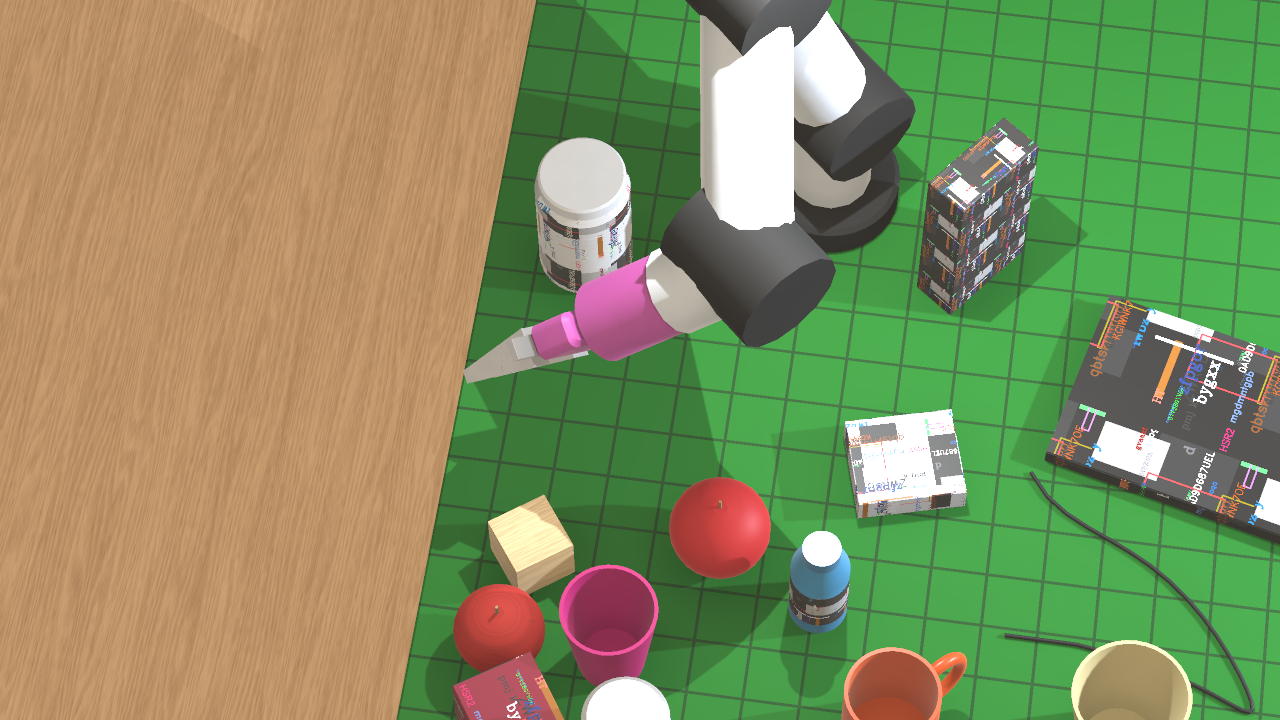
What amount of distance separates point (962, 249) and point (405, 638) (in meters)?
1.083

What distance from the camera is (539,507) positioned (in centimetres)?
278.4

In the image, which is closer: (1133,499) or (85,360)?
(1133,499)

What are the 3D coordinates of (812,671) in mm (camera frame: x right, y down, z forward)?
(134, 243, 2769)

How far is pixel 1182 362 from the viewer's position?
287.7 centimetres

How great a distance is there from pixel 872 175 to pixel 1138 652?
491mm

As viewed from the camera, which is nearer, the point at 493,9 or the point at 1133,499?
the point at 1133,499

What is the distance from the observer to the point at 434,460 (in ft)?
12.494

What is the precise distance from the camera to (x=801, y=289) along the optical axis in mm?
2607

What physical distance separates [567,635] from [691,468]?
8.98 inches

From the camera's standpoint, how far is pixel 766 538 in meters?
2.773

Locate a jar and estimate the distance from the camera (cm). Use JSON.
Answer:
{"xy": [583, 212], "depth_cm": 281.7}

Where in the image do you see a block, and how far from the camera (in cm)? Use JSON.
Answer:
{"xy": [531, 545], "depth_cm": 276.9}

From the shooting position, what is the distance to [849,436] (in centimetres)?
283.7

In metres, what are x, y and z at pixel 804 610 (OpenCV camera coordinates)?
(0.127, 0.194, 2.754)

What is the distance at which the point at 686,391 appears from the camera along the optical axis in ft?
9.472

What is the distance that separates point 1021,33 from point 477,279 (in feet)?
3.350

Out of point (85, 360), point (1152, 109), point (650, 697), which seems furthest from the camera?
point (85, 360)

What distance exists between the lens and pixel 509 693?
2680 millimetres
